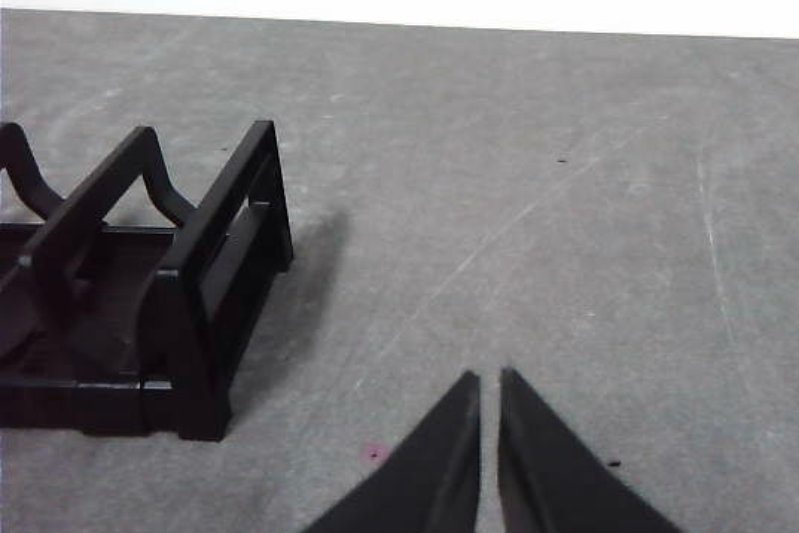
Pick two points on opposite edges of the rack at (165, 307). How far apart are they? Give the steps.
True size ~ 13.3 cm
Edges: (146, 127), (146, 433)
Size in pixels = 433 - 127 = 306 px
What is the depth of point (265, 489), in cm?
23.8
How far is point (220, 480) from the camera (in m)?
0.24
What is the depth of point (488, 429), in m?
0.26
